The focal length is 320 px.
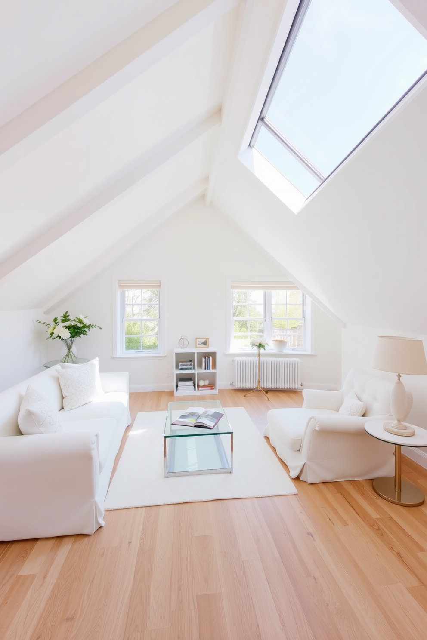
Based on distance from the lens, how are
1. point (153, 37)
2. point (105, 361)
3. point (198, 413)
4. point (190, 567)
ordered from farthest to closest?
point (105, 361), point (198, 413), point (190, 567), point (153, 37)

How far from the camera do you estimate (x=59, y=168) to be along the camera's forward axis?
205 cm

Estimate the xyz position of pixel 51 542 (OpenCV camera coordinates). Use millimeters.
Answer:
(-1044, 1435, 2049)

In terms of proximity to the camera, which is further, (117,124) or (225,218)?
(225,218)

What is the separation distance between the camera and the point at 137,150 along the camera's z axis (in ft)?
8.52

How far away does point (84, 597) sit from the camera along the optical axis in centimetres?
166

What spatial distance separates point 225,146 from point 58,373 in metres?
2.94

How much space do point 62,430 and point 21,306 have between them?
2.21 metres

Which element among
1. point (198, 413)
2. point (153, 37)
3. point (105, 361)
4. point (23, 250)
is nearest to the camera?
point (153, 37)

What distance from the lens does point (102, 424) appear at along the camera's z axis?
2.83 m

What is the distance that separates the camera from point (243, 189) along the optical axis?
3715mm

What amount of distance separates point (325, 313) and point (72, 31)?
4.81 metres

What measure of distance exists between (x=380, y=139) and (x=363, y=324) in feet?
8.79

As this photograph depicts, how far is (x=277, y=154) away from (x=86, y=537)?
3333mm

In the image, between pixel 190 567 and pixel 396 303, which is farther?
pixel 396 303

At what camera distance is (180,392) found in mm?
5160

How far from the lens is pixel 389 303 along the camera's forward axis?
9.61 feet

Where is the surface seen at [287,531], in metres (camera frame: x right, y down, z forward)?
(0.50, 1.43, 2.14)

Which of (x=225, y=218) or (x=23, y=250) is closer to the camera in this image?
(x=23, y=250)

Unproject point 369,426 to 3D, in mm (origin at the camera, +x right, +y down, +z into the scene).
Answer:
(1253, 857, 2547)

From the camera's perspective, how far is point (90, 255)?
13.5 feet

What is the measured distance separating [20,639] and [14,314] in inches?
128

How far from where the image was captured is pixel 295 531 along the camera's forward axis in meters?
2.14
